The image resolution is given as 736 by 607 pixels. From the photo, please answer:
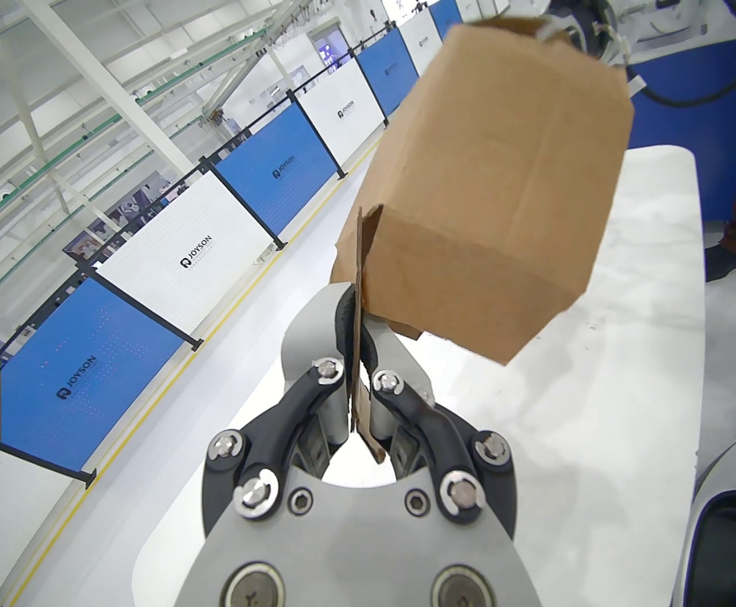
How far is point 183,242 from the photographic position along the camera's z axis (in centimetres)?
244.4

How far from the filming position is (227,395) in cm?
180.9

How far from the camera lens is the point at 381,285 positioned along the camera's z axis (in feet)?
0.358

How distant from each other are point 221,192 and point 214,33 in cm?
371.8

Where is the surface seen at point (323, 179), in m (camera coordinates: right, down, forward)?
(-0.428, -1.635, 3.426)

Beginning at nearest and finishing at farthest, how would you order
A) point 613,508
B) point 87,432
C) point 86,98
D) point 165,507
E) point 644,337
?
point 613,508, point 644,337, point 165,507, point 87,432, point 86,98

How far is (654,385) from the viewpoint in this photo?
23.1cm

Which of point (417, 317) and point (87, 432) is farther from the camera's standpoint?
point (87, 432)

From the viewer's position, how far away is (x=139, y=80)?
141.09 inches

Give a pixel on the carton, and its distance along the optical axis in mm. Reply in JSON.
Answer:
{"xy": [489, 200], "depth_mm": 101}

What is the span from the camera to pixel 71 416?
2026mm

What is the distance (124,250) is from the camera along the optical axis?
216.3 centimetres

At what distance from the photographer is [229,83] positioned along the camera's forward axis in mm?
4527

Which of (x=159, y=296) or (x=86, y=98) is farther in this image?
(x=86, y=98)

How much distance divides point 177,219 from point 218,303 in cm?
84.0

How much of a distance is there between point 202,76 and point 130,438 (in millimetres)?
5341

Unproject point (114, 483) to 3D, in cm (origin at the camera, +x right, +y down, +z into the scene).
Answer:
(-178.2, 126.8, 187.3)

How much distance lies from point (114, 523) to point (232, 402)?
106.7 centimetres
